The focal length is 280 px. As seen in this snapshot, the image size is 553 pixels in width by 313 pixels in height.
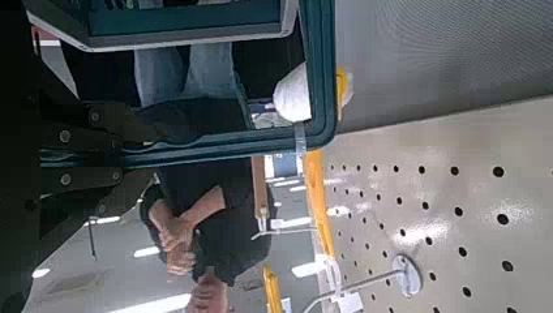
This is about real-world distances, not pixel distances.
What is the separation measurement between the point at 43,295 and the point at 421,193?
4.67 metres

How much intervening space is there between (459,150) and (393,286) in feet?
0.51

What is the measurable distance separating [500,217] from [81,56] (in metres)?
1.49

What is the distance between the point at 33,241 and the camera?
0.225 ft

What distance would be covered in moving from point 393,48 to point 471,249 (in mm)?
198

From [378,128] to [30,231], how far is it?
0.26m

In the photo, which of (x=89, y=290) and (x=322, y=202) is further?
(x=89, y=290)

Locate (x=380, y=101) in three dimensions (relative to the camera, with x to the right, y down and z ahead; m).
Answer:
(0.112, -0.065, 0.312)

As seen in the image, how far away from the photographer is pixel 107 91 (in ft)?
4.14

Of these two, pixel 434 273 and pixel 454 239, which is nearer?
pixel 454 239

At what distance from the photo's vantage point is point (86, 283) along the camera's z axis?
3.59 metres

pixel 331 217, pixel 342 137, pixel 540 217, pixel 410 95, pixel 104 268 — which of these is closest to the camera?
pixel 540 217

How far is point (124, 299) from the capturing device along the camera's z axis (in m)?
3.33

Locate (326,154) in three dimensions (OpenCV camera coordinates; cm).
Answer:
(6.3, -0.7, 37.0)

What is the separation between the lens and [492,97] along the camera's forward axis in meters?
0.19

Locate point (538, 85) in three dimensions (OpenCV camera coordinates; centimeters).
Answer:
(15.5, -4.5, 16.8)

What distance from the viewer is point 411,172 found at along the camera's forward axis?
0.23 metres

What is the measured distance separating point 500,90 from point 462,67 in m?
0.04

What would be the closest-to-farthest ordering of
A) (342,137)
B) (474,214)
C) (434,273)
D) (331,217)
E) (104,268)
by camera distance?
(474,214), (434,273), (342,137), (331,217), (104,268)

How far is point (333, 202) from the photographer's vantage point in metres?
0.37

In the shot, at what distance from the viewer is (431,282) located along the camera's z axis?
0.23 meters

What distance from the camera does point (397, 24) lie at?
0.28 m
